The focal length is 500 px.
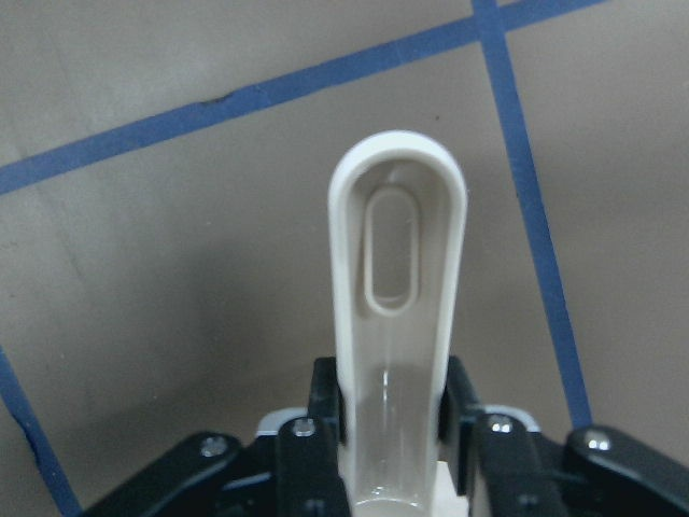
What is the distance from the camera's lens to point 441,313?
14.8cm

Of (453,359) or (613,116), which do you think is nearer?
(453,359)

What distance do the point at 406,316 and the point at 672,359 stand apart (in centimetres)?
15.1

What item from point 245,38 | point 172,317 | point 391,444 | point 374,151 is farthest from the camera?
point 172,317

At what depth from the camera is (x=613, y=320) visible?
0.224 m

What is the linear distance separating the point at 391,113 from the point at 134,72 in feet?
0.333

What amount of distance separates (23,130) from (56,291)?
0.066 meters

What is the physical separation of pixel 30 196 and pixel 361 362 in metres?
0.151

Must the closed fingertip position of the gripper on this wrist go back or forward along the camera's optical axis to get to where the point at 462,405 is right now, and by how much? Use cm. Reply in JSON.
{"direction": "back", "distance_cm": 3.8}

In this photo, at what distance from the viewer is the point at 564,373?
0.749 ft

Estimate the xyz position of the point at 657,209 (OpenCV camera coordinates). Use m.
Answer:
(0.130, -0.020, 0.215)

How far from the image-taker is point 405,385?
0.161 metres

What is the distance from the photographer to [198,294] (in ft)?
0.699

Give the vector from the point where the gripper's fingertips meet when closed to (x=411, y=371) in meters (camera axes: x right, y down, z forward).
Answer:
(0.007, -0.002, 0.001)

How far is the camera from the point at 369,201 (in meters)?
0.150

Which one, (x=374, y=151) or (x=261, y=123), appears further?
(x=261, y=123)

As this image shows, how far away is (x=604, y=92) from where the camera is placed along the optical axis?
8.06 inches

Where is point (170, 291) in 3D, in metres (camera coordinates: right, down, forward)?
(-0.077, 0.015, 0.212)

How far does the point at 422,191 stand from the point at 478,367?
0.109 metres

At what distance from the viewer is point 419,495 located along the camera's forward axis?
6.81 inches

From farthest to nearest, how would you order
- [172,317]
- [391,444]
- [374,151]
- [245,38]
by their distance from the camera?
[172,317], [245,38], [391,444], [374,151]

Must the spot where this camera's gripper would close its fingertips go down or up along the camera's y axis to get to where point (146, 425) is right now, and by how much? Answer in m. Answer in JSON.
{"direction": "down", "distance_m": 0.037}

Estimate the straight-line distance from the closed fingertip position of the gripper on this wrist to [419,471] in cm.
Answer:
3.6

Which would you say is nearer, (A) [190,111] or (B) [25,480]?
(A) [190,111]

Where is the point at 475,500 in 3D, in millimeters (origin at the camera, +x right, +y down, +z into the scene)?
(25, 50, 103)

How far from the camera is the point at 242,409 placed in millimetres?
224

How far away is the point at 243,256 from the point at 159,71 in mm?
79
